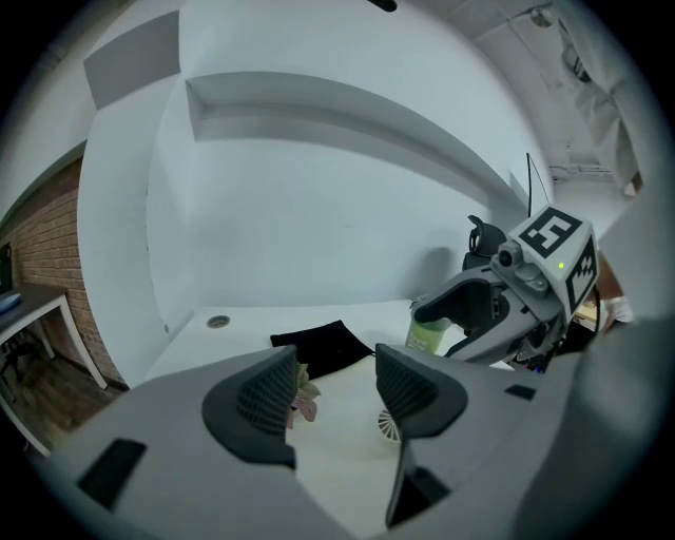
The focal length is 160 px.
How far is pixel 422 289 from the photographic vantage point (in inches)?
30.72

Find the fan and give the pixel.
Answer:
[387, 423]

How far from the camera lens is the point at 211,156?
380 millimetres

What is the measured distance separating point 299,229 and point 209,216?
0.309 metres

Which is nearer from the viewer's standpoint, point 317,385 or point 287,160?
point 317,385

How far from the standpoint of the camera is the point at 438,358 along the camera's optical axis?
0.200 feet

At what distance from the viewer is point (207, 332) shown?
331 mm

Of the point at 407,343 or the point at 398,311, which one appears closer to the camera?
the point at 407,343

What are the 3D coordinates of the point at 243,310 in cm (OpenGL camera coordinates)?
(-30.9, -14.1, -47.0)

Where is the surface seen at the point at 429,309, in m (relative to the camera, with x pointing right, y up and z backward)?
(0.114, -0.051, -0.176)

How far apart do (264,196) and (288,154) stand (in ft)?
0.549

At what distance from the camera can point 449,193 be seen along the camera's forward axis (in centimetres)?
70.6

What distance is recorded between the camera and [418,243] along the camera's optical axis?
0.701 meters

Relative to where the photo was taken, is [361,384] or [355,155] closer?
[361,384]

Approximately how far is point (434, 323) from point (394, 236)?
45.7cm

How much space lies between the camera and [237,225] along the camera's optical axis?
465 mm

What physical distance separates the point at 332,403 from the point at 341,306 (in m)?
0.371

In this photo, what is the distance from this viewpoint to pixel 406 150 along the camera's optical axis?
576 millimetres
